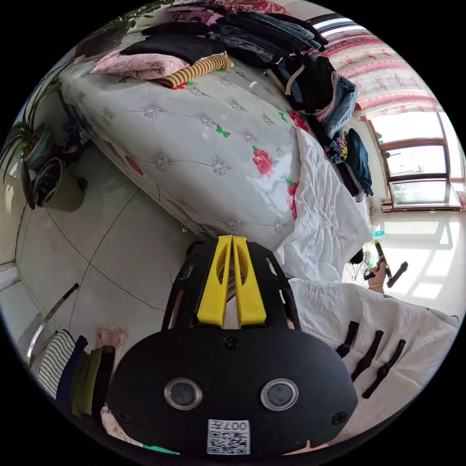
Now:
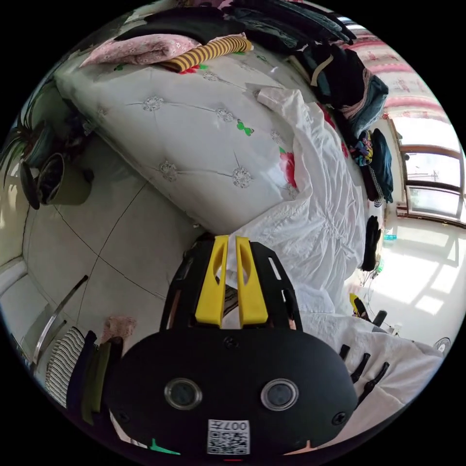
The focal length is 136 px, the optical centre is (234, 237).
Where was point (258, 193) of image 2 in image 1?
[234, 180]
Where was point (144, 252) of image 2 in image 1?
[135, 260]
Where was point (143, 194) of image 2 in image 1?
[134, 203]
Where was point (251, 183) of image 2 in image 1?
[228, 172]
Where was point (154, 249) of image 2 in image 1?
[145, 256]
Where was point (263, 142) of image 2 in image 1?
[238, 142]
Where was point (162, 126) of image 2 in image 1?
[158, 129]
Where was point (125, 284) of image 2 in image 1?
[116, 293]
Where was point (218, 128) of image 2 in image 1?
[201, 131]
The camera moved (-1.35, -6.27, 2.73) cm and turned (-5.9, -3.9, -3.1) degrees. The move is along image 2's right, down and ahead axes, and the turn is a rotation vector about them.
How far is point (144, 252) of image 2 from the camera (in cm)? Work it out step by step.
In image 1: (135, 260)
Lens distortion: too large to triangulate
Estimated depth ≈ 77.8 cm
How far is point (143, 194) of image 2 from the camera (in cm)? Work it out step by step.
In image 1: (134, 203)
Lens distortion: too large to triangulate
Estimated depth ≈ 73.0 cm
